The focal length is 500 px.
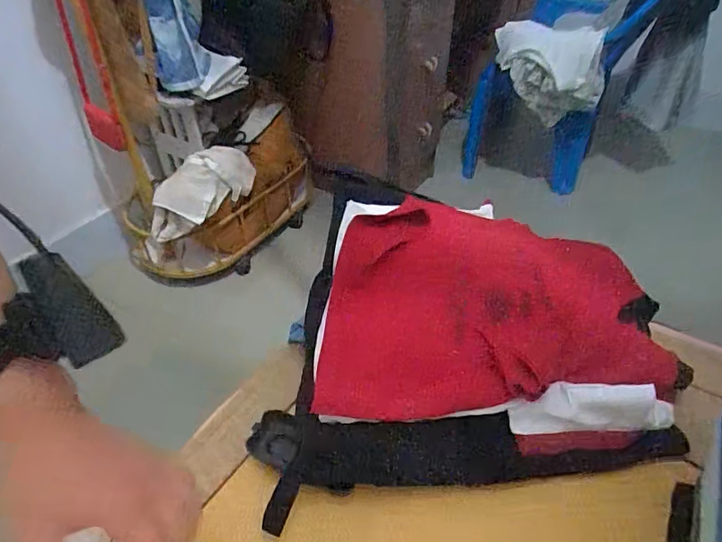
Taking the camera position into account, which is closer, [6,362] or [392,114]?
[6,362]

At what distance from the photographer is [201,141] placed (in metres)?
1.334

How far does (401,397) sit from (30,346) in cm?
30.7

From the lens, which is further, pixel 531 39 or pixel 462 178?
pixel 462 178

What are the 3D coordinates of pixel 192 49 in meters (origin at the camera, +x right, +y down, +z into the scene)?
(-0.353, -0.465, 1.054)

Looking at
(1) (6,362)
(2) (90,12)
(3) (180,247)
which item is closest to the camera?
(1) (6,362)

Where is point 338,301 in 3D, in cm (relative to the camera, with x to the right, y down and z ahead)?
(-2.5, 3.4, 54.5)

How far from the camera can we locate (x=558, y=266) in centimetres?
63.3

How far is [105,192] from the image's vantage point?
1266 millimetres

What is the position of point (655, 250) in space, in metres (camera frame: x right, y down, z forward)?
(1.173, -0.080, 1.996)

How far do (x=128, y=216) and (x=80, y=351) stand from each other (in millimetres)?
1132

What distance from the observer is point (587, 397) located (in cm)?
46.4

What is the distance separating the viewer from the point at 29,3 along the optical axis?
0.963m

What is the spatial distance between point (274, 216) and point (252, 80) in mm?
374

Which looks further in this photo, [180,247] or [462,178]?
[462,178]

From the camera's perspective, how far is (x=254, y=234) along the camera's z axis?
1.421 m

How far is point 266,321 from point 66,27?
874mm

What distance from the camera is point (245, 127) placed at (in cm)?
131.4

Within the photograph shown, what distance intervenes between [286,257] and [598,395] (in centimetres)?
114.7

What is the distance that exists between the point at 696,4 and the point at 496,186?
755mm

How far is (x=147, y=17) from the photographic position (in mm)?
1019

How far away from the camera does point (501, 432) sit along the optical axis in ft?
1.546

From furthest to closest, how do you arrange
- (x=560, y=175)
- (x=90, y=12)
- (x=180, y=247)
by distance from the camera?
(x=560, y=175) > (x=180, y=247) > (x=90, y=12)
